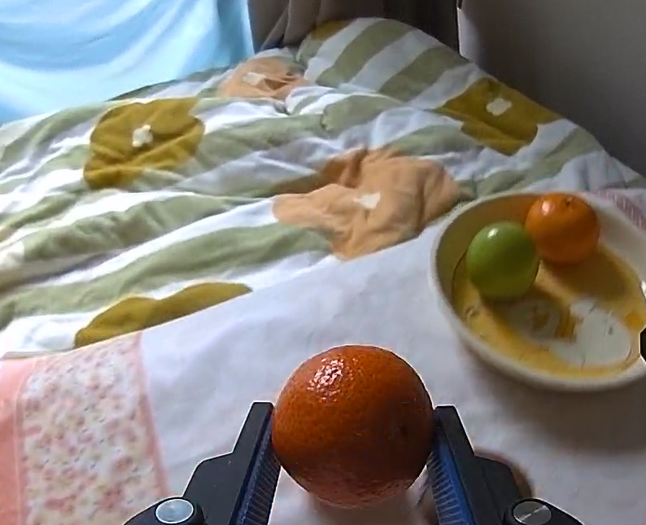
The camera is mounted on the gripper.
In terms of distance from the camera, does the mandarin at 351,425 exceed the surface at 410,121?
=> no
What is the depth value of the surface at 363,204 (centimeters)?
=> approximately 74.1 cm
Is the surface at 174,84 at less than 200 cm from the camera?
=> yes
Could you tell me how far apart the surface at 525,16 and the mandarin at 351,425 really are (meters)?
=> approximately 1.284 m
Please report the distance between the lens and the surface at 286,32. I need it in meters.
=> approximately 1.203 m
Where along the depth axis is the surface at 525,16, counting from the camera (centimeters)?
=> approximately 107.9 cm
